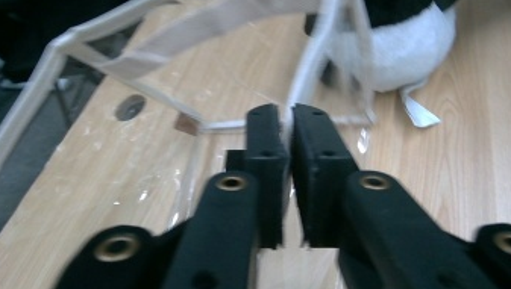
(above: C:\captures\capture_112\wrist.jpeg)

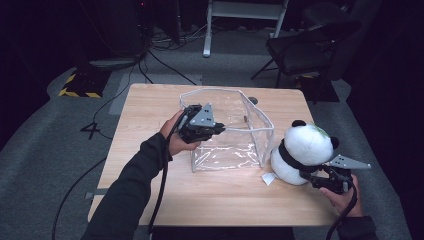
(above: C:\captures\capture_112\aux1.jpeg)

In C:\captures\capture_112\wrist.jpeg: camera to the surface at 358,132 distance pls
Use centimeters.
~33.8 cm.
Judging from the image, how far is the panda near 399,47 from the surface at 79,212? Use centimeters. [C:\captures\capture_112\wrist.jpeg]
~38.5 cm.
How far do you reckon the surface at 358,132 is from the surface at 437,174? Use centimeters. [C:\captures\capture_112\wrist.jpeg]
~8.4 cm.
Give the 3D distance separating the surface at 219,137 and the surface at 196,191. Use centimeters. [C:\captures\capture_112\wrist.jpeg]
~7.2 cm.
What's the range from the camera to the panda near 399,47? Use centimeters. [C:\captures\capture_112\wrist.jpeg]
~30.0 cm.
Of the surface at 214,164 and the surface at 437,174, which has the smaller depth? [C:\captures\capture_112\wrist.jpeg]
The surface at 437,174.
